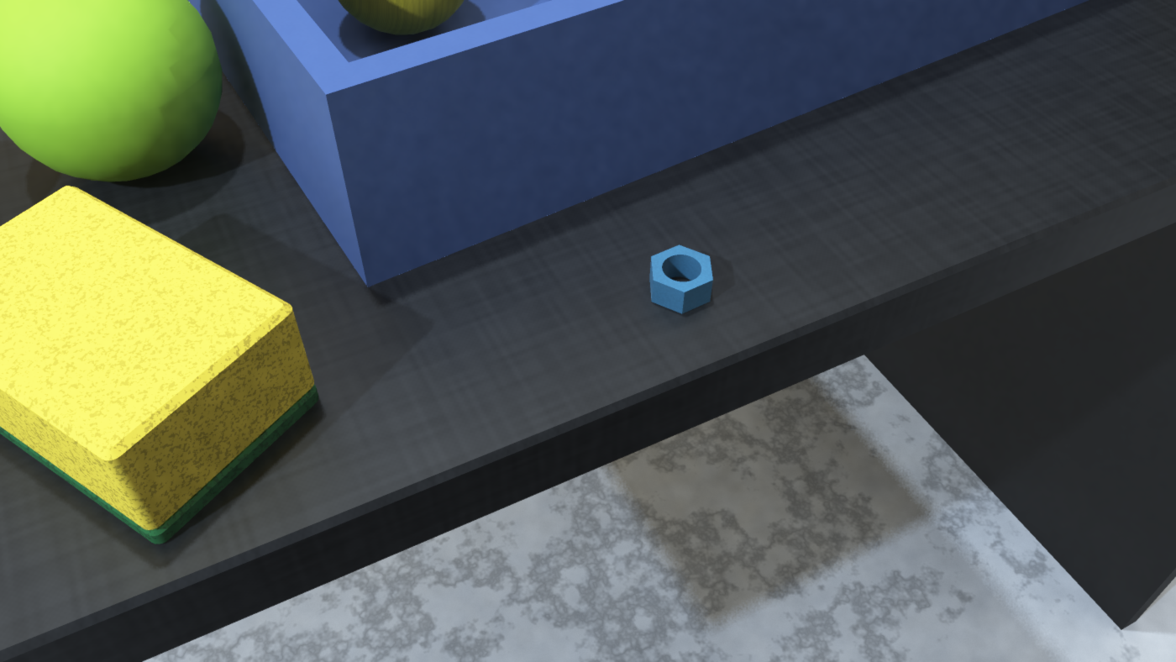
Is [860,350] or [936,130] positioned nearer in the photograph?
[860,350]

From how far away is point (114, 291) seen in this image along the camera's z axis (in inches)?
10.66

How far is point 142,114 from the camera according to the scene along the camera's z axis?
1.077ft

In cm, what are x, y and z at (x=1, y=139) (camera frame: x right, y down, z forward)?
(-22.6, -7.4, 38.4)

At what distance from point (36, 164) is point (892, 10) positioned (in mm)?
332

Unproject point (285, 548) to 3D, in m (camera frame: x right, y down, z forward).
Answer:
(-0.081, 0.058, 0.267)

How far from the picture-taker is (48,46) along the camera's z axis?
12.34 inches

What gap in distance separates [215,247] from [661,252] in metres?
0.15

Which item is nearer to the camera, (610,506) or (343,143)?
(343,143)

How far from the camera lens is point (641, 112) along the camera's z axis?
348 mm

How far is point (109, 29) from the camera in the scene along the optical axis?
318mm

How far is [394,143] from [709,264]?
0.11 metres

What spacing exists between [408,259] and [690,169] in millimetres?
113

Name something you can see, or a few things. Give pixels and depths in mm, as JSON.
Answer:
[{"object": "sponge", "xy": [139, 362], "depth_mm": 254}]

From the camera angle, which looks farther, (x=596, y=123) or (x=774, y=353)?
(x=596, y=123)

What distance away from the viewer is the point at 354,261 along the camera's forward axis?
33.2 cm

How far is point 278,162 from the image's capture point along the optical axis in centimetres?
37.5

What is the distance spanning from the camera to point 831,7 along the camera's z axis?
36.7 cm
